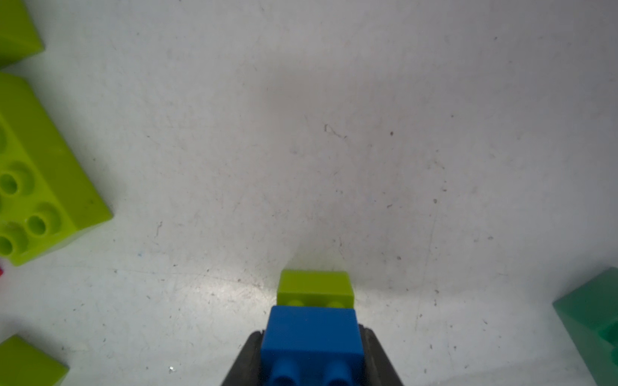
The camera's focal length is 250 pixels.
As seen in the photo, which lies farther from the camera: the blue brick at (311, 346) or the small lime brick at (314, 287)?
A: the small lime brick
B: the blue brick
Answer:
A
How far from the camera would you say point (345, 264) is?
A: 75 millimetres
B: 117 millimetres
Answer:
B
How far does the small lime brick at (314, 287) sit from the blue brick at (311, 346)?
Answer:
28 millimetres
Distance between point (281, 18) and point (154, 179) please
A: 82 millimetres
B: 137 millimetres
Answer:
A
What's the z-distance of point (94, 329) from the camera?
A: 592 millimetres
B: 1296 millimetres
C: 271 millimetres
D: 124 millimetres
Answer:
D
